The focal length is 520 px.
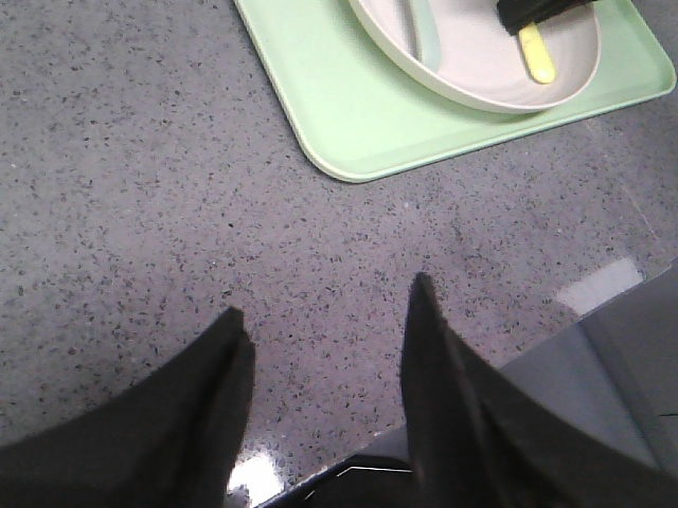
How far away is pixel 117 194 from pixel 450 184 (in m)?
0.20

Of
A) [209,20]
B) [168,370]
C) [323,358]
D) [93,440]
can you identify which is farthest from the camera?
[209,20]

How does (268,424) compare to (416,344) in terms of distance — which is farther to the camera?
(268,424)

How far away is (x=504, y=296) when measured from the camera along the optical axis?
323mm

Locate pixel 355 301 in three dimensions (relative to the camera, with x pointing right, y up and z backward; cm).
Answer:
(0.9, -3.9, -28.8)

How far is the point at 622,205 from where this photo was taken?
392 mm

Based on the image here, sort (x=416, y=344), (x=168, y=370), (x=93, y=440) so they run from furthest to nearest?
(x=416, y=344)
(x=168, y=370)
(x=93, y=440)

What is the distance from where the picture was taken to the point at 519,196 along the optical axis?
36.0 cm

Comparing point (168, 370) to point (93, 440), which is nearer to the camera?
point (93, 440)

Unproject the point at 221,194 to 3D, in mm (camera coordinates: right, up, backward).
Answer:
(-65, 20, -286)

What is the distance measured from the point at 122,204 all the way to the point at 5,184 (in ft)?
0.17

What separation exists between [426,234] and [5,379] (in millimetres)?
227

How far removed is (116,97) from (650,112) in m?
0.42

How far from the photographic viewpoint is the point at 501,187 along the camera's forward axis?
0.36 metres

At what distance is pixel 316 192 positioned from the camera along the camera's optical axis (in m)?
0.31

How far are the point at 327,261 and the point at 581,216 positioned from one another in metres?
0.20

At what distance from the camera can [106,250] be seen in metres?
0.25

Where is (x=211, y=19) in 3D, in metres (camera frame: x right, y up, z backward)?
(-0.081, 0.132, -0.328)

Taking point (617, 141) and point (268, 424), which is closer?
point (268, 424)

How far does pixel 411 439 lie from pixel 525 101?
33.6 cm

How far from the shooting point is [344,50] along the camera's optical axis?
35.3cm

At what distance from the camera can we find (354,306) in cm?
28.6

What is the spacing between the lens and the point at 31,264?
240 millimetres
